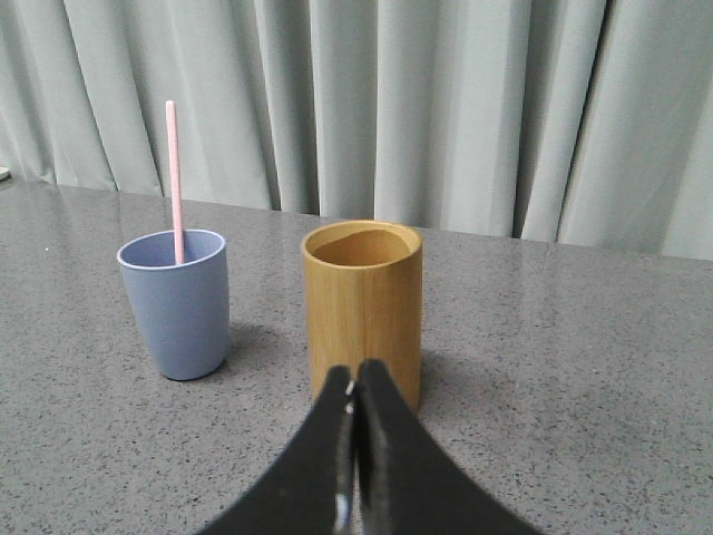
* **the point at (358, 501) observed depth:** 9.0 centimeters.
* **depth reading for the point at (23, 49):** 89.2 centimeters.
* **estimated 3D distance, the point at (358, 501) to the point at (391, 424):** 1.5 centimeters.
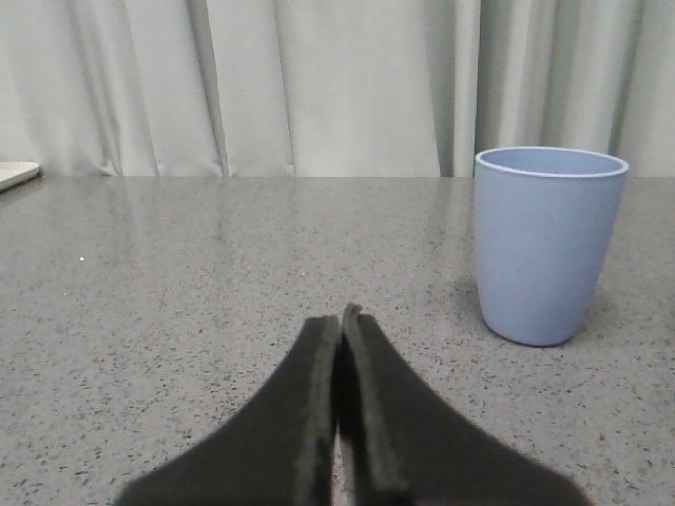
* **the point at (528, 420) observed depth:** 24.4 centimeters.
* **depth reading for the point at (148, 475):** 6.0 centimeters.
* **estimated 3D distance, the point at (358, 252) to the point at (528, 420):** 22.1 centimeters.
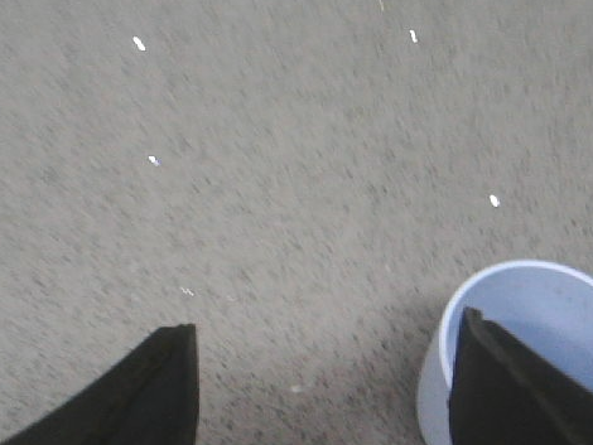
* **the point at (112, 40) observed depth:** 44.1 centimeters.
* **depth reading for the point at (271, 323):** 33.7 centimeters.
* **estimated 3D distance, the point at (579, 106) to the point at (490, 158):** 8.5 centimeters.
